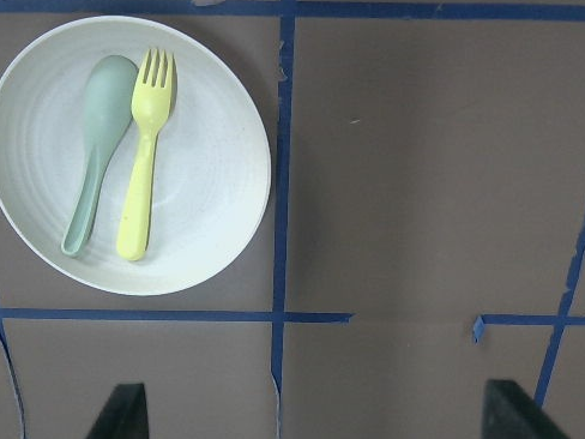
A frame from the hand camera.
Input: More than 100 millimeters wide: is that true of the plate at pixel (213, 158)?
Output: Yes.
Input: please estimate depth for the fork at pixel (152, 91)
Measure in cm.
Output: 37.5 centimeters.
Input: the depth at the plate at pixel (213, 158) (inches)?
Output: 16.1 inches.
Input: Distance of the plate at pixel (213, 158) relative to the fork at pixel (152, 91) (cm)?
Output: 6.4 centimeters.
